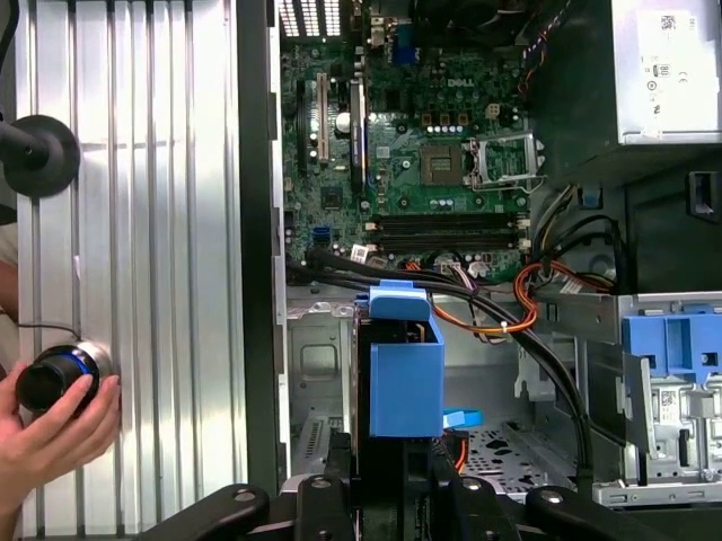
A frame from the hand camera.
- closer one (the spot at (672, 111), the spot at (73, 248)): The spot at (672, 111)
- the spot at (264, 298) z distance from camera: 0.282m
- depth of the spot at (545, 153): 0.418m
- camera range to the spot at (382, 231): 0.436m
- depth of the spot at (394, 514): 0.120m
